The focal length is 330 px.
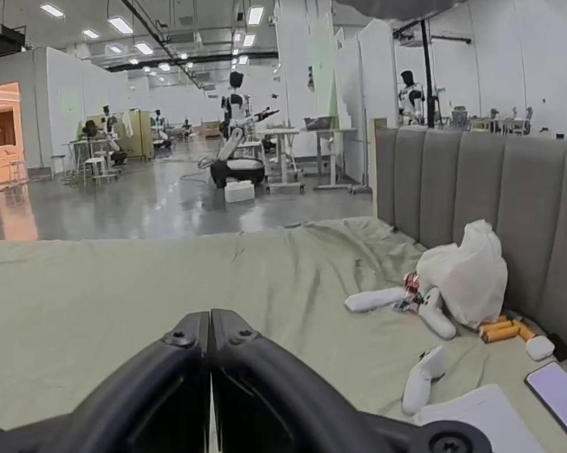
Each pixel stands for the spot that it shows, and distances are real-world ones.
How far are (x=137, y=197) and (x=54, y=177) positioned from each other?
10.572 ft

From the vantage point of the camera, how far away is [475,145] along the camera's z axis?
70.5 centimetres

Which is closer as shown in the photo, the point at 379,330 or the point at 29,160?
the point at 379,330

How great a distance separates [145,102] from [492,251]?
773.4cm

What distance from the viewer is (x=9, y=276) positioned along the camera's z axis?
0.783m

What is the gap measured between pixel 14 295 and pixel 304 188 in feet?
12.159

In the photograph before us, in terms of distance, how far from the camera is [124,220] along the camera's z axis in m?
3.140

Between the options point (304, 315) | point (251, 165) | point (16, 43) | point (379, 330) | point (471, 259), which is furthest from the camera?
point (16, 43)

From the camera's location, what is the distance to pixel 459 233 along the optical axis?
0.797 metres

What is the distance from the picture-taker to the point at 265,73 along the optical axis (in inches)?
275.26

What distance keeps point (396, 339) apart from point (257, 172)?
12.141 ft

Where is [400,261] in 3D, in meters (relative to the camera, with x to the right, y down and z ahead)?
(0.324, 0.103, 0.899)

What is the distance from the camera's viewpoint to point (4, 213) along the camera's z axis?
335.1cm

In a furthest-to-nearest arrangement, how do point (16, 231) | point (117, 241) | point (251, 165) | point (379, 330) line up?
point (251, 165) > point (16, 231) > point (117, 241) > point (379, 330)

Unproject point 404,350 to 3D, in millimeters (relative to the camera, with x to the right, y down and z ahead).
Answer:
(226, 229, 576)

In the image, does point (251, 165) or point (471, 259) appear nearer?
point (471, 259)

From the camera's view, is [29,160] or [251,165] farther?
[29,160]

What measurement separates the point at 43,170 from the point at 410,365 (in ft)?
24.725

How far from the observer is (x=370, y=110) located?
3.246 meters

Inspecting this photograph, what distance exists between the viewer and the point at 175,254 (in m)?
1.029

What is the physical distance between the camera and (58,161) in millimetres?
5814

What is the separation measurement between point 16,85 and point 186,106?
13.487 feet

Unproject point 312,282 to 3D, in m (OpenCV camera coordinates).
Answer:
(0.075, 0.141, 0.837)
